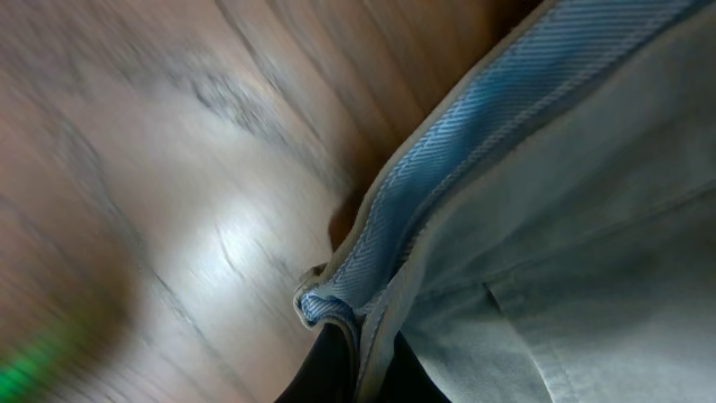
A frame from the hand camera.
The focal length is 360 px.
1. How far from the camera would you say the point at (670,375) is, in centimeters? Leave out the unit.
11.6
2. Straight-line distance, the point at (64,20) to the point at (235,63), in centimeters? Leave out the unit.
3.7
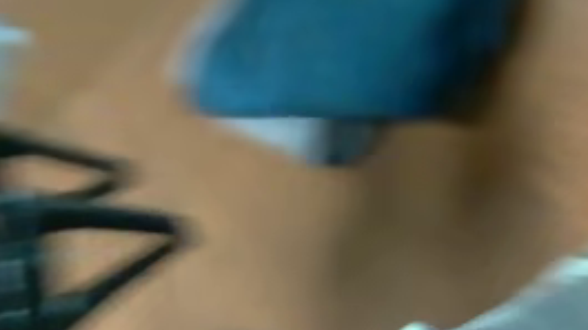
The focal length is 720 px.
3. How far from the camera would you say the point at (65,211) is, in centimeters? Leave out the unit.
38.3
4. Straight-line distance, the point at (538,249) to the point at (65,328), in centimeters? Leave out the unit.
26.0
